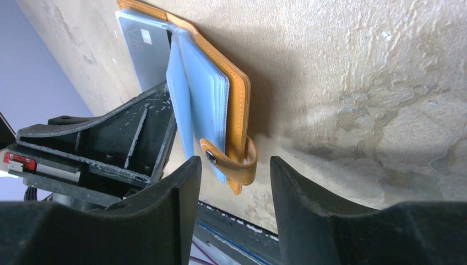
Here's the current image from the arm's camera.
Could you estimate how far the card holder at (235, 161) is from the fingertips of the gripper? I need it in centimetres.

Looks like 0.5 cm.

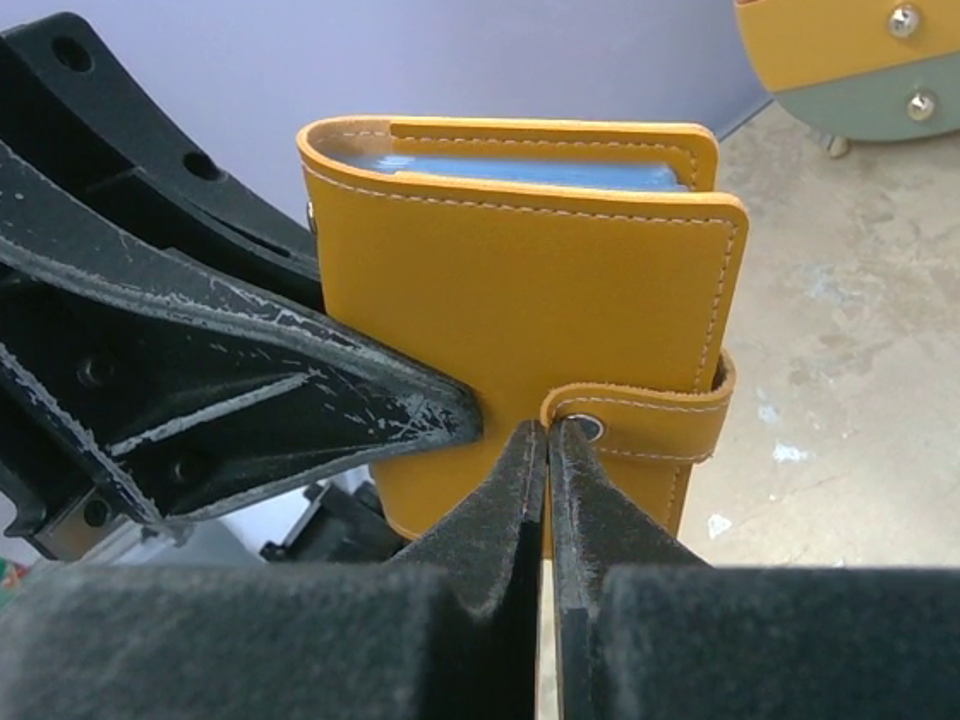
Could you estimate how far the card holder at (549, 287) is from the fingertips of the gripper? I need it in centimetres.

Looks like 3.4 cm.

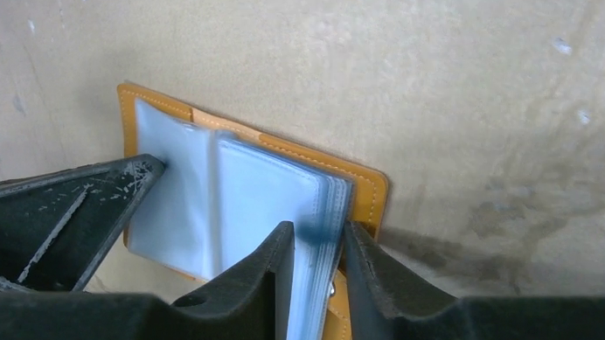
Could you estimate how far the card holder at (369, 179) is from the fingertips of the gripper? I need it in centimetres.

Looks like 2.8 cm.

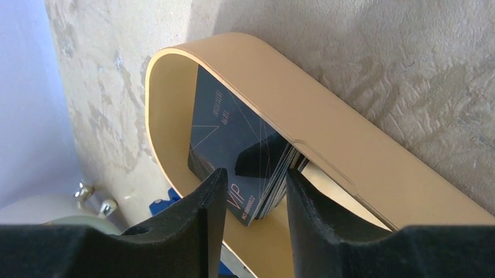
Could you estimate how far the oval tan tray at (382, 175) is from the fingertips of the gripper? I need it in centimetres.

Looks like 6.5 cm.

